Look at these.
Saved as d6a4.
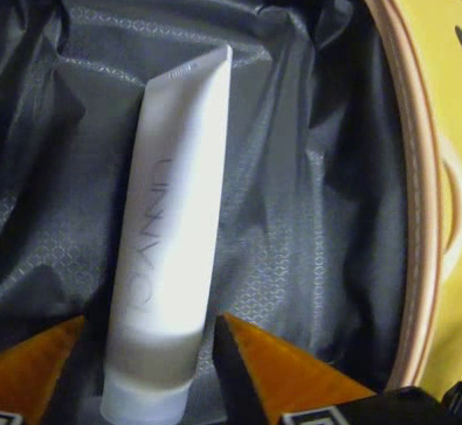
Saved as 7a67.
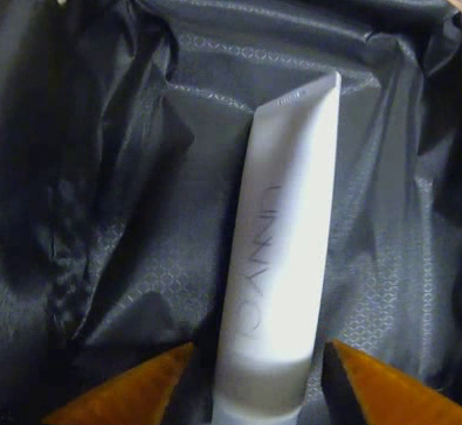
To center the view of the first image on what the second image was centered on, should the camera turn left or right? Left
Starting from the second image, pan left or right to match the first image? Right
